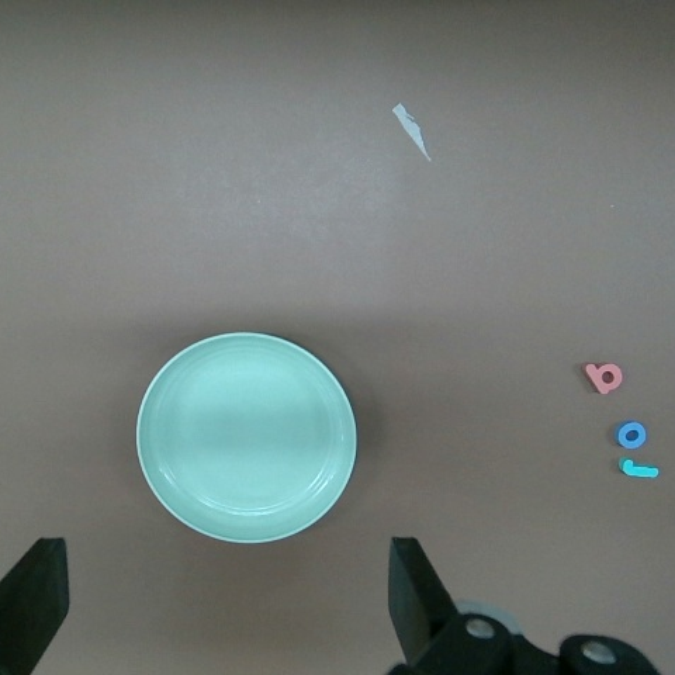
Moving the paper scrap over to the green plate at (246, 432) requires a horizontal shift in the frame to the left.
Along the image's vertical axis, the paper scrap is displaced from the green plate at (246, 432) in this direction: up.
